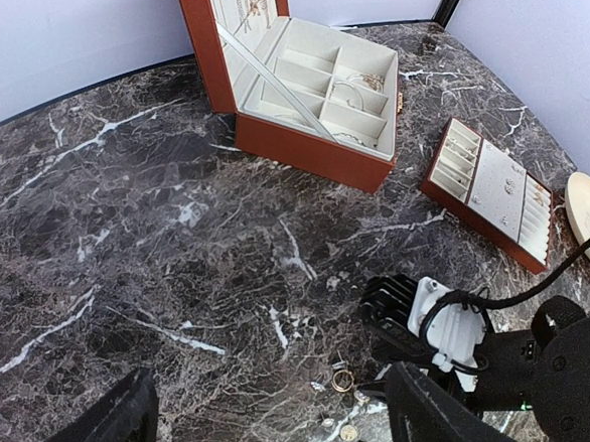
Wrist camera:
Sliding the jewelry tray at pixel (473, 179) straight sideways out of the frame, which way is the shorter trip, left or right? Right
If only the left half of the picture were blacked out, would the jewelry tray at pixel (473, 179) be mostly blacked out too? No
